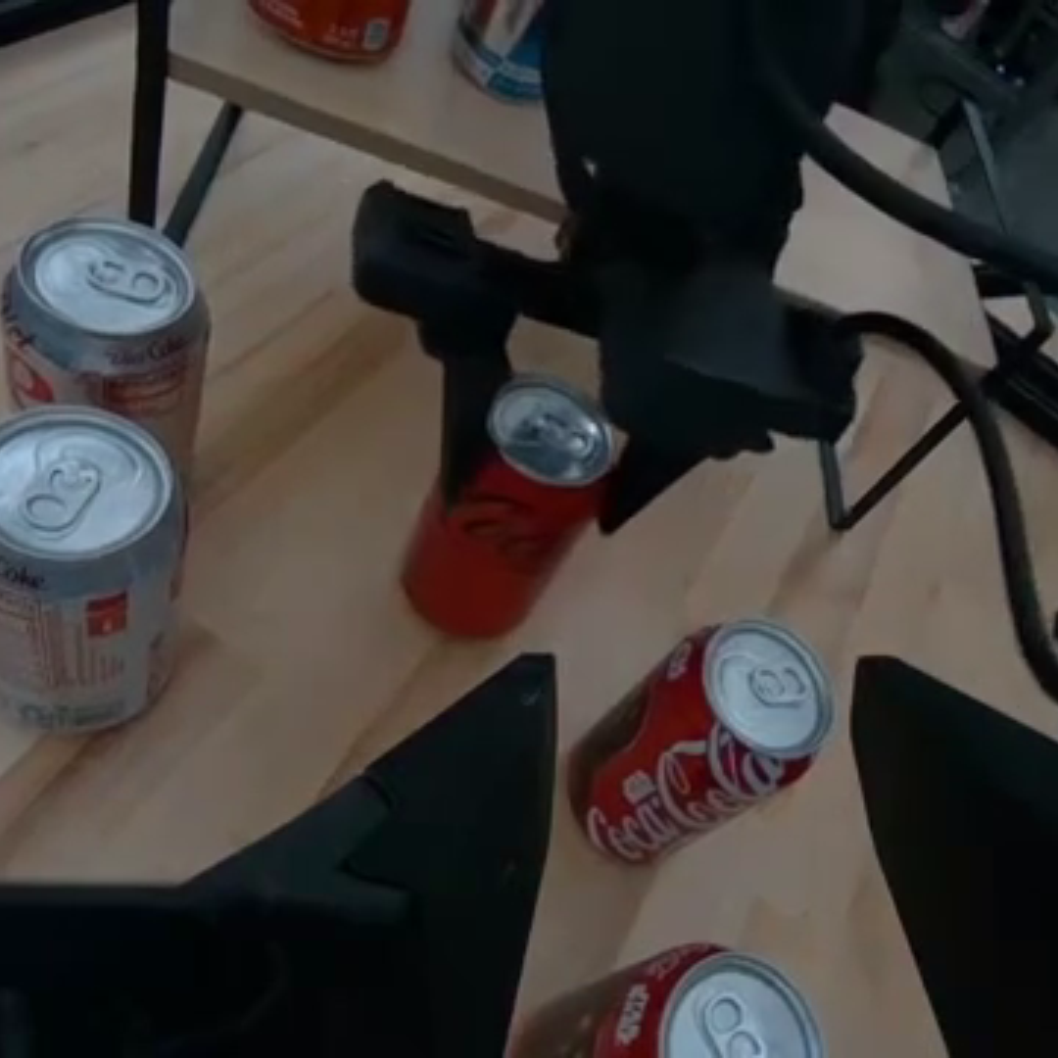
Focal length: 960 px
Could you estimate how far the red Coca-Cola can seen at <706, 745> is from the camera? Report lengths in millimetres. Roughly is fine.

331 millimeters

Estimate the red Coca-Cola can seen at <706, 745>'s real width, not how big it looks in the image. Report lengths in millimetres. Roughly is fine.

59 millimeters

